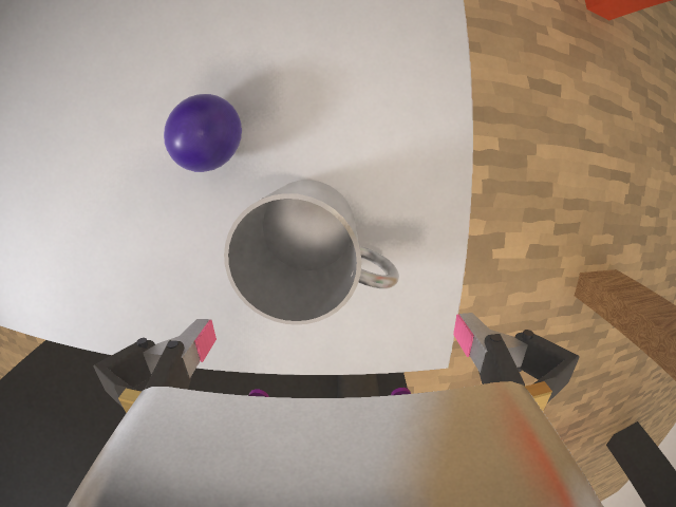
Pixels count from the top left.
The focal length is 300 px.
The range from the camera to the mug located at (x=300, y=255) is 28 centimetres.
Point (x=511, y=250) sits 94 centimetres from the camera.
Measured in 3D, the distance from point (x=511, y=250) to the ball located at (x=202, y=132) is 104 centimetres.
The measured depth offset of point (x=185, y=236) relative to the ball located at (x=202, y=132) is 9 centimetres.
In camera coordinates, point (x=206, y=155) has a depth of 20 centimetres.
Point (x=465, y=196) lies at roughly 27 centimetres from the camera.
